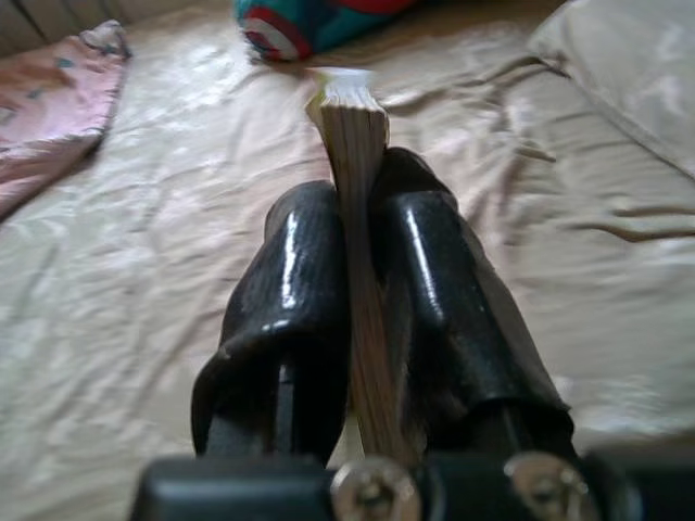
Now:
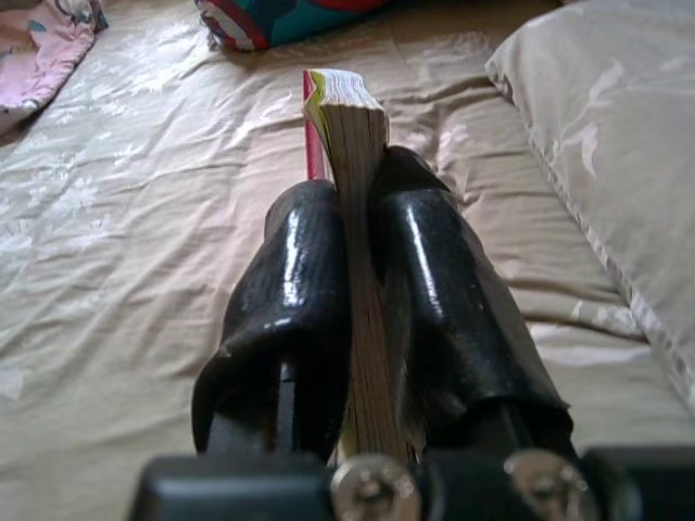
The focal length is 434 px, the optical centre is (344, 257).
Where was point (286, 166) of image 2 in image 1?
hidden
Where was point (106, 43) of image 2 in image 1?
[139, 71]
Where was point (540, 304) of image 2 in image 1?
[658, 224]
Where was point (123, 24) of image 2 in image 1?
[146, 52]
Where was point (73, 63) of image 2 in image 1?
[114, 92]
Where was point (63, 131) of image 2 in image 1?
[135, 152]
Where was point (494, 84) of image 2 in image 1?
[543, 60]
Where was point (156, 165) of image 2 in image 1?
[245, 169]
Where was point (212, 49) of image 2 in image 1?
[253, 63]
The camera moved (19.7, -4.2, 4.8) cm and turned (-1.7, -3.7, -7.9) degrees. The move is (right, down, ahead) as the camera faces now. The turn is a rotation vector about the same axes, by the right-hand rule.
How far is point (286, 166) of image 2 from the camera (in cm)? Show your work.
Same point in image 1: hidden, so can't triangulate
Estimated depth ~ 60.9 cm
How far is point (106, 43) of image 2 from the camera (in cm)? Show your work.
Same point in image 1: (139, 71)
Lens distortion: small
With the camera's turn undone = (139, 71) rotated by (1.7, 3.7, 7.9) degrees = (197, 36)
Parallax in x = 197 - 106 = 91 px
Pixels from centre = 197 - 344 = -147 px
Depth = (focal length * move right - pixels from centre * move ahead) / parallax = (434 * 19.7 - (-147) * 4.8) / 91 = (8549.8 - (-705.6)) / 91 = 9255.4 / 91 = 101.7 cm
